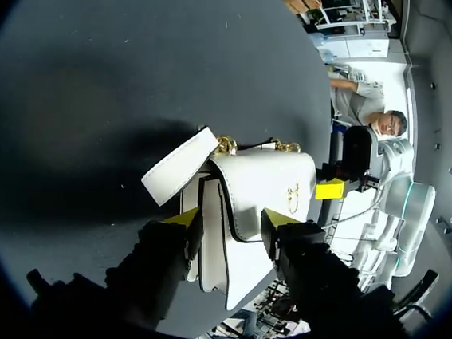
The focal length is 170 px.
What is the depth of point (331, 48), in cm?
306.4
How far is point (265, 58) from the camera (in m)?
0.211
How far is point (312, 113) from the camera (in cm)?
38.2
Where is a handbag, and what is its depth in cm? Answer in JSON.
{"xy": [234, 182], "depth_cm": 10.1}
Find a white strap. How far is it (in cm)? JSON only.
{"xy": [165, 179], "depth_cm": 8.4}
